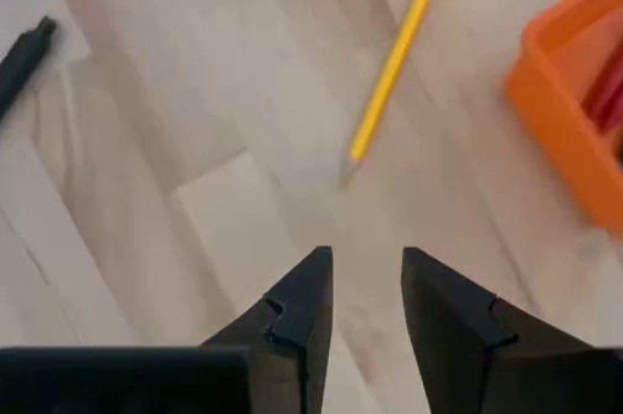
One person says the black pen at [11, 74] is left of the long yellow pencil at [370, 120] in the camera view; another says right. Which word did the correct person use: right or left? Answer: left
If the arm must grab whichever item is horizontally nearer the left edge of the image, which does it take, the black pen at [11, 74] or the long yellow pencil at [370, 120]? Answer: the black pen
